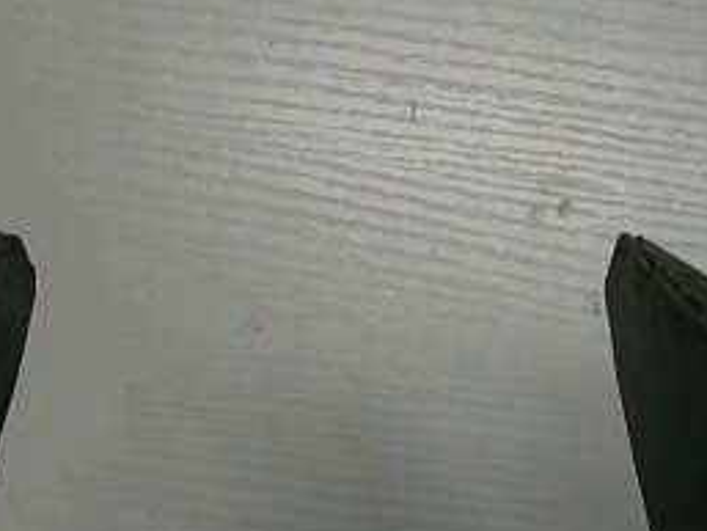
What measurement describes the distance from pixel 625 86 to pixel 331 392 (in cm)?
9.5

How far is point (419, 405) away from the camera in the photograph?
243 mm

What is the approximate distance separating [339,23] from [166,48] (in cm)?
4.3

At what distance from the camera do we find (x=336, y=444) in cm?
24.6

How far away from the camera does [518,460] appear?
0.783ft

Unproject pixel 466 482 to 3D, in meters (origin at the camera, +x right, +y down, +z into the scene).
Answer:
(0.025, 0.047, 0.240)

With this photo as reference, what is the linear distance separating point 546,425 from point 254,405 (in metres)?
0.065

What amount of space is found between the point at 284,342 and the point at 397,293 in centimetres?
2.8

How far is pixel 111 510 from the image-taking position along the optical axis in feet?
0.839

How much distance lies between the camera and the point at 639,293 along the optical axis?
13.7 centimetres

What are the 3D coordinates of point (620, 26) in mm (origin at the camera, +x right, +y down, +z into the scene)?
(60, -54, 239)

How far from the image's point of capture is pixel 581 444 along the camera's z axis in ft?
0.775

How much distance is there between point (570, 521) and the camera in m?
0.236

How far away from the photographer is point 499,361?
0.789ft

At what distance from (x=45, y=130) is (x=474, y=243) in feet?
0.358

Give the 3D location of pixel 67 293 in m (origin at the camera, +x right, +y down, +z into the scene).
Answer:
(-0.069, 0.006, 0.261)

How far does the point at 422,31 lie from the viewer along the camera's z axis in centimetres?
24.8

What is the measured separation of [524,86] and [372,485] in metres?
0.095
